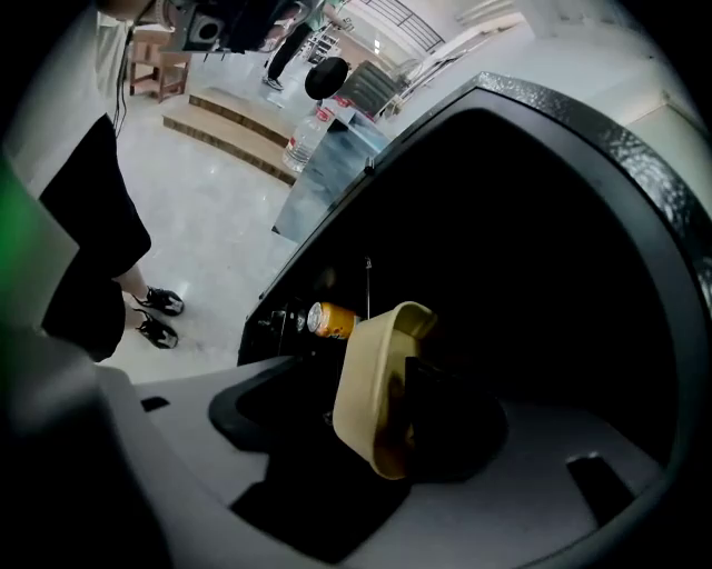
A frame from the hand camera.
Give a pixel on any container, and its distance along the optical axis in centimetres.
(379, 343), 9 centimetres
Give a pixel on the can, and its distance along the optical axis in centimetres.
(332, 322), 28 centimetres
